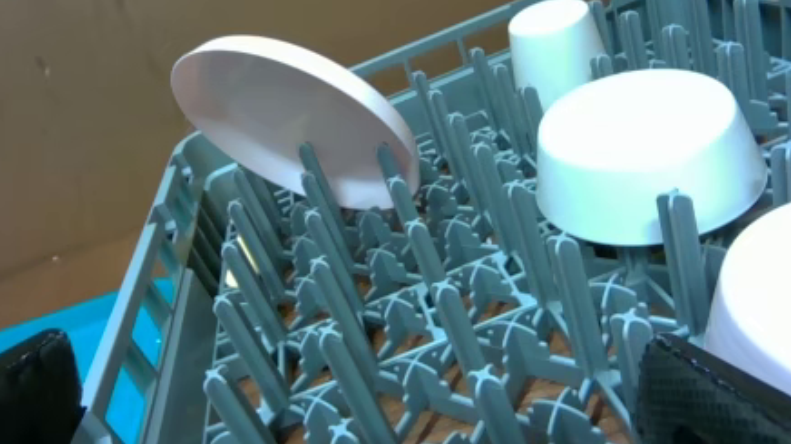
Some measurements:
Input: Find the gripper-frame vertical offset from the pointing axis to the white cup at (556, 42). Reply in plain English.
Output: The TCP, moving up or down in the gripper frame to center on the white cup at (556, 42), needs to go 3.0cm down.
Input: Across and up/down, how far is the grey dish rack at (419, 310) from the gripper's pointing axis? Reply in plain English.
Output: To center the grey dish rack at (419, 310) on the tool axis, the gripper moves 3.7cm to the right and 16.0cm down.
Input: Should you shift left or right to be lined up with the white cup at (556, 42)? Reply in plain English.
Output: To reach the white cup at (556, 42), the hand has to go right.
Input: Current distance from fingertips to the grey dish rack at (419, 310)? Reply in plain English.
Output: Measured from the fingertips, the grey dish rack is 26.2cm away.
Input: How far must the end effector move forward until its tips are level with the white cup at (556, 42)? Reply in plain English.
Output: The forward offset of the white cup at (556, 42) from the gripper's fingertips along the approach axis is 32.5cm.
